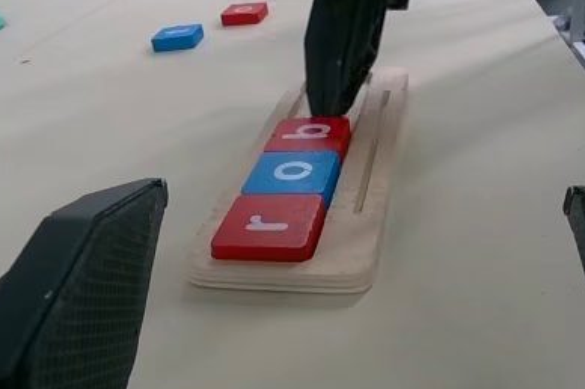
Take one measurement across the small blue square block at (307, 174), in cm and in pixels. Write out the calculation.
True span ≈ 3.1 cm
Endpoints: (253, 168), (337, 178)
Apparent span = √((337 - 253)² + (178 - 168)²) = 85 px
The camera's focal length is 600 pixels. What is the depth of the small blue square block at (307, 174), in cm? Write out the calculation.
Depth = focal length · true span / apparent span = 600 · 3.1 / 85 = 21.9 cm
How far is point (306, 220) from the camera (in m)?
0.183
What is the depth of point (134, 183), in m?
0.092
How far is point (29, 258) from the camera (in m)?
0.068
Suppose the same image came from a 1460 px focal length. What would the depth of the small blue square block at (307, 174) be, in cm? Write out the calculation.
Depth = focal length · true span / apparent span = 1460 · 3.1 / 85 = 53.2 cm
